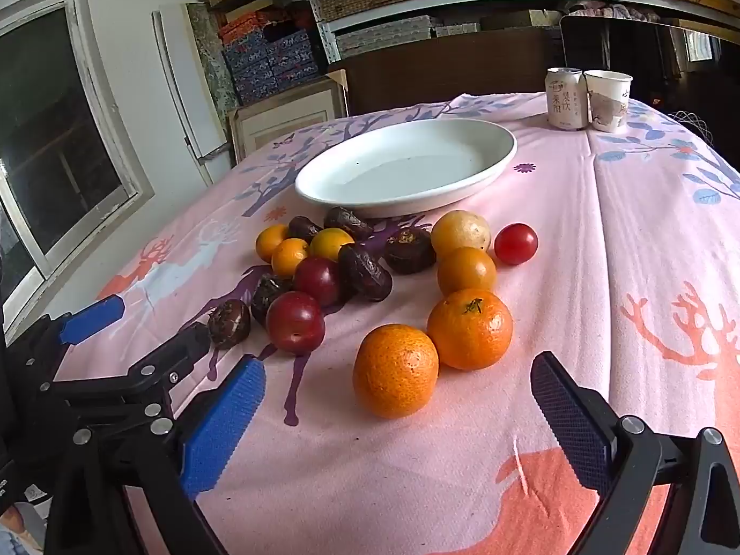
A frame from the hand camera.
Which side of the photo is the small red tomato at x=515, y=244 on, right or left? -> Right.
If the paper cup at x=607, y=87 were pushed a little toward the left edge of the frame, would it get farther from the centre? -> No.
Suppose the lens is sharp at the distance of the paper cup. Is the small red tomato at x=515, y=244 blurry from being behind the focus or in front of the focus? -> In front of the focus.
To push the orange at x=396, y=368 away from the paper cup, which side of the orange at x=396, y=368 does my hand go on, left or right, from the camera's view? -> Right.
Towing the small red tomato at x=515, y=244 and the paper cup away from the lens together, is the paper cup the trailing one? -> No.
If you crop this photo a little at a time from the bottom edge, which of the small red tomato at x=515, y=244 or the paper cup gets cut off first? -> The small red tomato.
